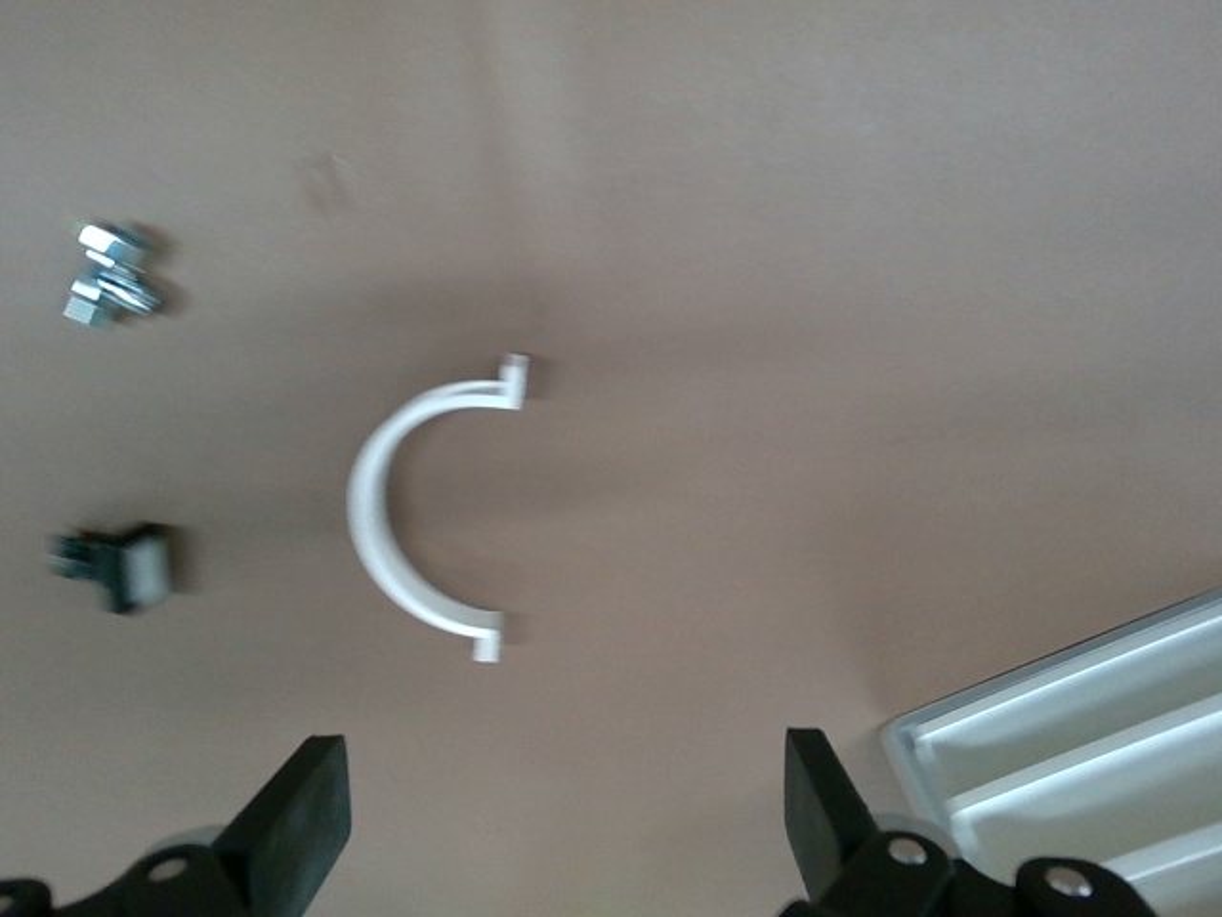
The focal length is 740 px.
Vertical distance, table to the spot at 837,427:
0.00 metres
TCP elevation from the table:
0.29 metres
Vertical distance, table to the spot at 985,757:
0.03 metres
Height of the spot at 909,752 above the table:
0.03 metres
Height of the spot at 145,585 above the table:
0.02 metres
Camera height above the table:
0.43 metres
